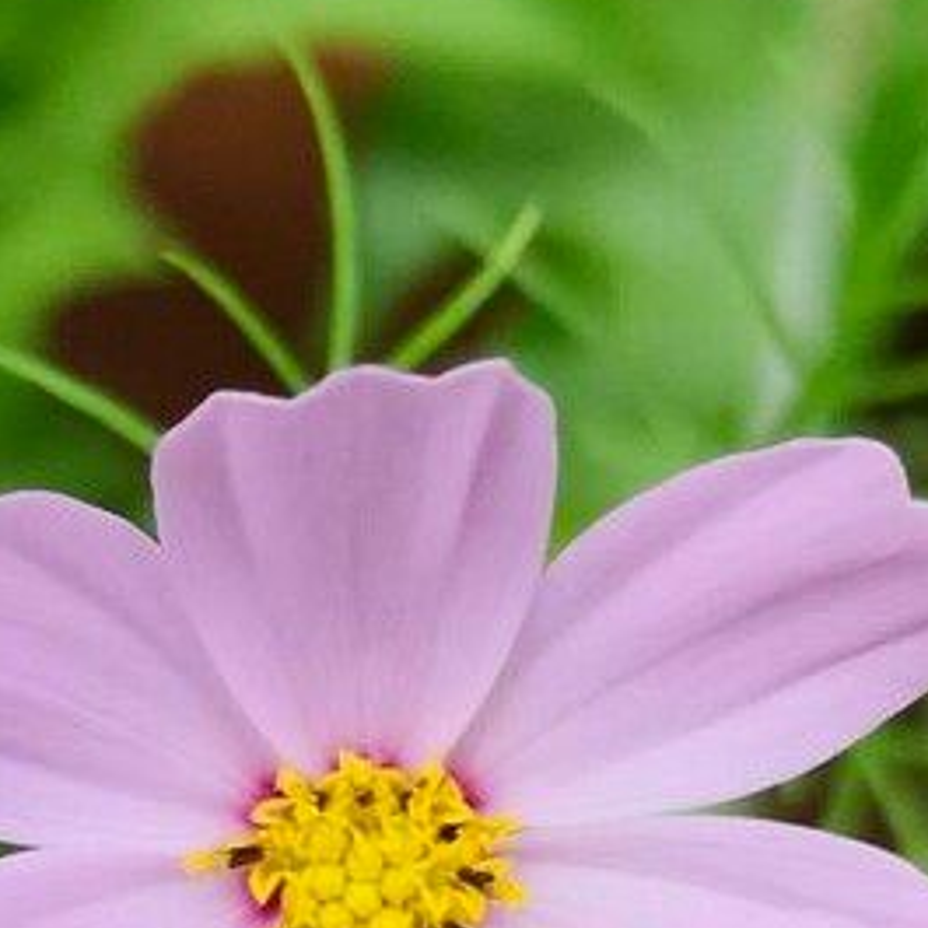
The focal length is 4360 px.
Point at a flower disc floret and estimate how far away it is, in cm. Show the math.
Location: (369, 880)
Edge pixels: (194, 866), (506, 859)
Apparent size = sqrt((506 - 194)^2 + (866 - 859)^2) = 312 px
Physical size ≈ 1.7 cm
Depth = focal length * physical size / apparent size = 4360 * 1.7 / 312 = 23.8 cm
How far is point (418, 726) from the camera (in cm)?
22.6
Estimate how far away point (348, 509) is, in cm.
20.9
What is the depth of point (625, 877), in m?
0.228
